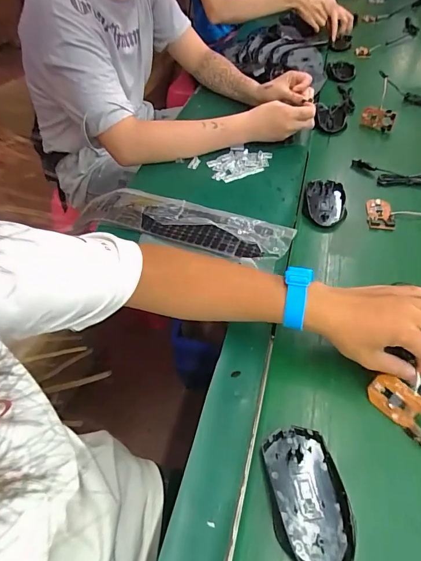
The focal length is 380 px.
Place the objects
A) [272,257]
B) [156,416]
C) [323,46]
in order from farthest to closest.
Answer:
[156,416], [323,46], [272,257]

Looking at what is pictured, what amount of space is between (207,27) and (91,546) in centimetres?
145.6

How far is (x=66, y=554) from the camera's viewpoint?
0.394 meters

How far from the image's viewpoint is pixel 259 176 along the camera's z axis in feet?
2.169

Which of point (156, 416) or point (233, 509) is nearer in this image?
point (233, 509)

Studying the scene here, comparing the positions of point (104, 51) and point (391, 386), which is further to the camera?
point (104, 51)

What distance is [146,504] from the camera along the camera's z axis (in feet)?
1.576

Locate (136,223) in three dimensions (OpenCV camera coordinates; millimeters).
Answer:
(-115, -89, 571)

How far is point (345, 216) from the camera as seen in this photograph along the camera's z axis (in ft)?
1.926

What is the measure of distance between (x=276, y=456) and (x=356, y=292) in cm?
18.0

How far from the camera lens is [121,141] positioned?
70.7 cm

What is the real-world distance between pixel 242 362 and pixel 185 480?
132 millimetres

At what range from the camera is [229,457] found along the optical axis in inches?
14.43

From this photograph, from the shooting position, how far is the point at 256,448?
0.392 metres

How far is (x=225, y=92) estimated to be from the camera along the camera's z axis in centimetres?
88.0

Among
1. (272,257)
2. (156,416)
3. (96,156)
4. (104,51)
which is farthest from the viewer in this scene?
(156,416)

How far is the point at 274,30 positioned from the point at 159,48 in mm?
335

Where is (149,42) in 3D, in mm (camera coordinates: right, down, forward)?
(-150, -583, 881)

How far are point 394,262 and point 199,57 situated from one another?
69.8cm

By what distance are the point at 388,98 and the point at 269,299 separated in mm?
730

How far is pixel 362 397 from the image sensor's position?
0.412 m

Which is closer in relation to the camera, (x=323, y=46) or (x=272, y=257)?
(x=272, y=257)

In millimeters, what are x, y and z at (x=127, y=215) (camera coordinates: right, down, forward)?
(-130, -103, 581)
